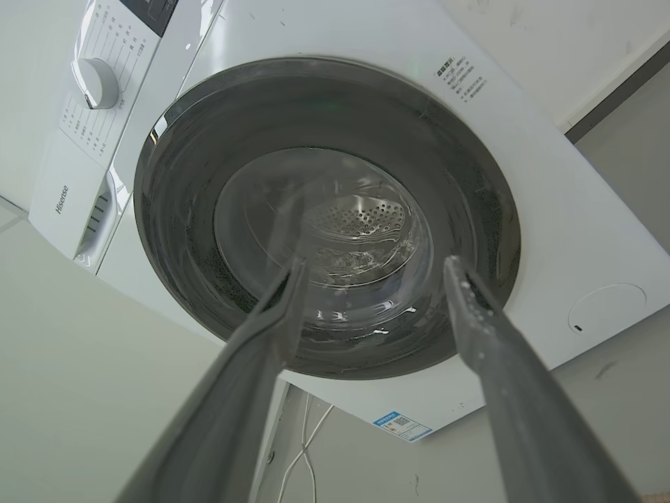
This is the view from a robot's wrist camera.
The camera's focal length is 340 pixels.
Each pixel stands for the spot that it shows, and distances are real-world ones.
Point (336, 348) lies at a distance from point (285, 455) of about 101.9 centimetres.
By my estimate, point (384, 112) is 32.9 centimetres from the camera.
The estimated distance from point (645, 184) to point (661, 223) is 12.2 centimetres.
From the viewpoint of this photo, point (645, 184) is 64.2 centimetres away.
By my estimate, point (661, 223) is 57.0 centimetres from the camera.
